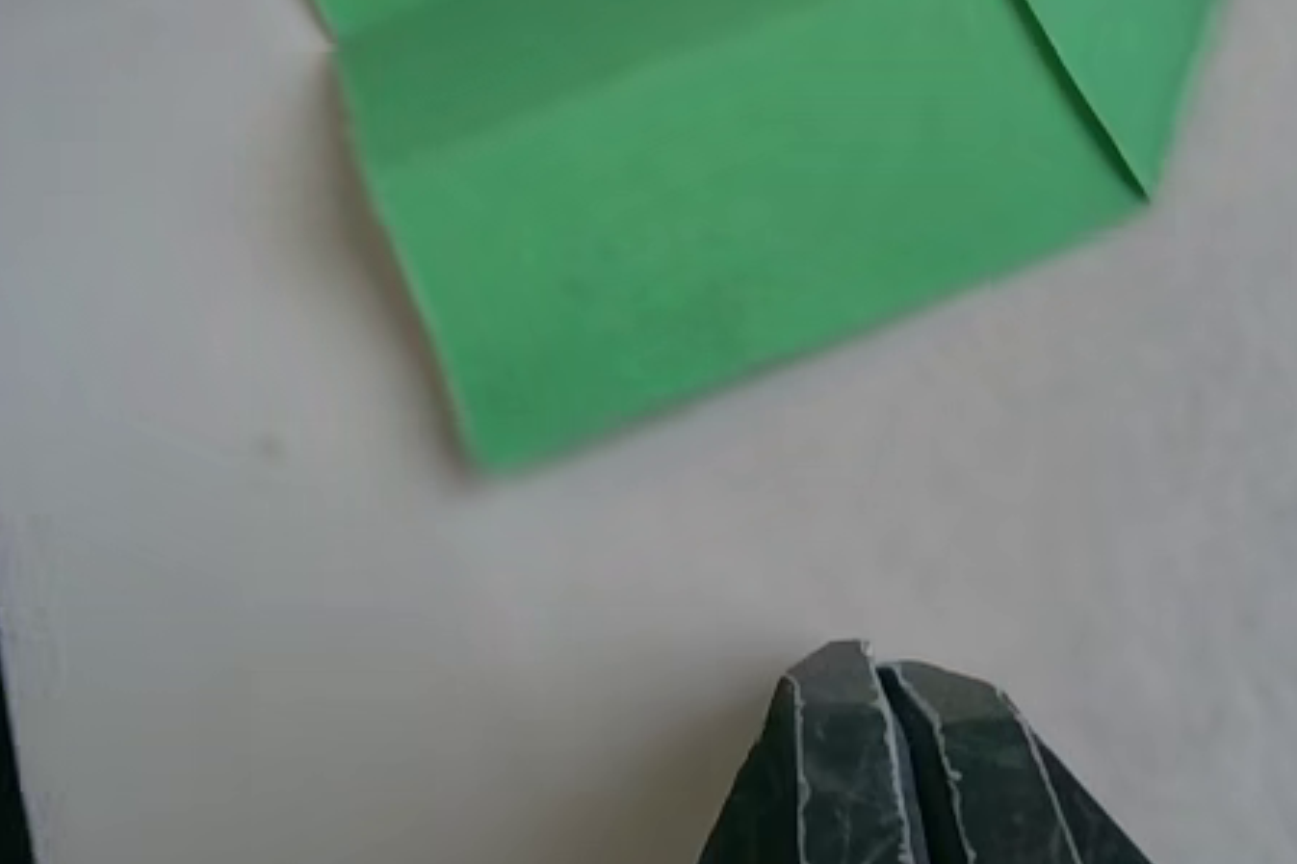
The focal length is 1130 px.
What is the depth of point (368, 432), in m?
0.125
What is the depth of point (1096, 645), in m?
0.108
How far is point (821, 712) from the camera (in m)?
0.077
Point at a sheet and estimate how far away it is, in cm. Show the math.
Location: (749, 131)
Endpoints: (362, 167), (1159, 167)
Size in the image = 1159 − 362 = 797 px
Real size ≈ 8.8 cm
Distance = focal length × real size ÷ size in the image = 1130 × 8.8 ÷ 797 = 12.5 cm
